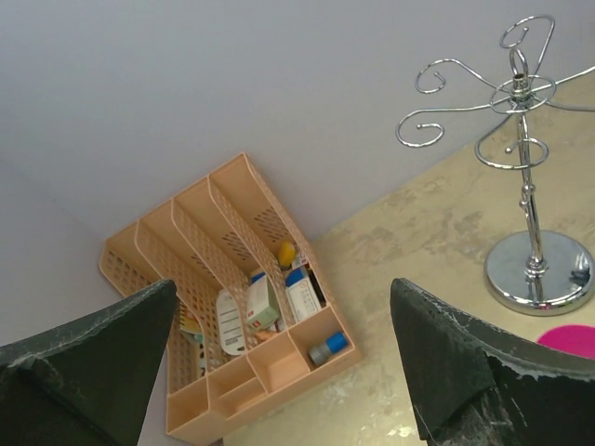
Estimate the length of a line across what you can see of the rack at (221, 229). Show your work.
Physical size ≈ 41.5 cm
Edges: (164, 203), (275, 406)
Size in the image = √((275 - 164)² + (406 - 203)²) = 231 px
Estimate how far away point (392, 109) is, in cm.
71.9
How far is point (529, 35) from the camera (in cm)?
70.9
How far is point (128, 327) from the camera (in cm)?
10.7
